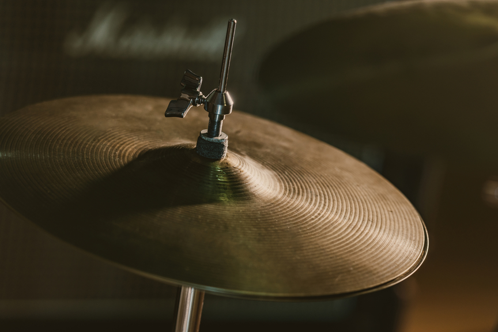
To pick up the drum hardware @ 210,103, how wide is it across in inches? Reply in plain English. The physical width of the drum hardware @ 210,103 comes out to 1.9 inches.
What is the length of the drum hardware @ 210,103 at its widest or tallest, whichever is longer in inches? Reply in plain English. The longest measurement of the drum hardware @ 210,103 is around 4.3 inches.
How far is the drum hardware @ 210,103 from where the picture was taken in inches? Reply in plain English. In camera coordinates, the drum hardware @ 210,103 has a depth of 26.5 inches.
